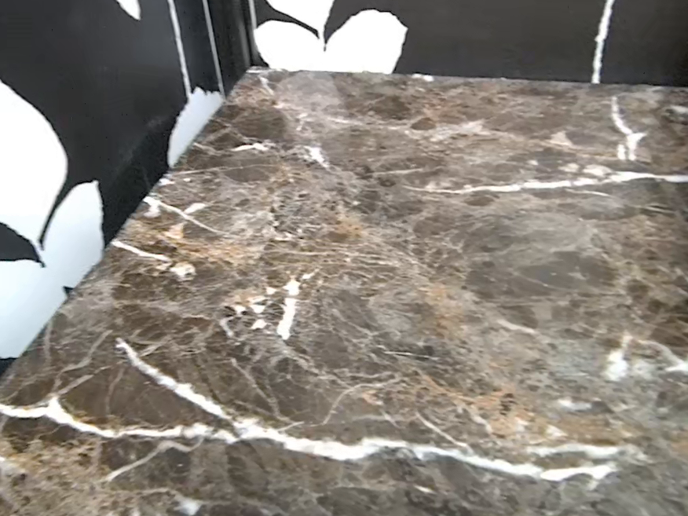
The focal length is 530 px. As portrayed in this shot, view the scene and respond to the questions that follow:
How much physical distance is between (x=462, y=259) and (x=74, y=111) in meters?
0.261

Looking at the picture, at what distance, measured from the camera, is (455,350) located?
258 millimetres

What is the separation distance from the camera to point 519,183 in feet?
1.135

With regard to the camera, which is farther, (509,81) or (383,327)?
(509,81)

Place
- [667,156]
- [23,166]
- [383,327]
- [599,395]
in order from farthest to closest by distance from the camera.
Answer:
[667,156] > [23,166] > [383,327] > [599,395]

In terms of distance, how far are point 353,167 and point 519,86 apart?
0.145 meters

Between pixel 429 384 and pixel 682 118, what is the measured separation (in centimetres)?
25.4

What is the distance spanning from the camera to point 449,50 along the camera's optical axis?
0.471 metres

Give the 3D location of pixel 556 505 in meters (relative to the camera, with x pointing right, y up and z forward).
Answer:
(0.076, -0.086, 0.208)

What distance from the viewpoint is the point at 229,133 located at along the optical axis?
0.408 meters

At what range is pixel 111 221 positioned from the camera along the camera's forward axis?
0.382m

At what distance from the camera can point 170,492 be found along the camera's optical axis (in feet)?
0.678

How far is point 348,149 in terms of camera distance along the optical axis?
0.383m

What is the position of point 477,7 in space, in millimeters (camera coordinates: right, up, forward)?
(96, 179, 448)

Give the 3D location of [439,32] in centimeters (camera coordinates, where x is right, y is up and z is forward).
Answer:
(7.1, 17.0, 46.5)

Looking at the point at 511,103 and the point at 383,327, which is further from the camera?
the point at 511,103

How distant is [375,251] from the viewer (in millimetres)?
308

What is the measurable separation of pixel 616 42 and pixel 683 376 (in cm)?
27.7

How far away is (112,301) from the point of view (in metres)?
0.286

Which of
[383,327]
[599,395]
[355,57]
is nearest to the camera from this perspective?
[599,395]

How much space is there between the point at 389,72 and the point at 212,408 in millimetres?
353

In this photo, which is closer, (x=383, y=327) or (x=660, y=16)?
(x=383, y=327)

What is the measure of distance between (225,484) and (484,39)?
0.386 metres
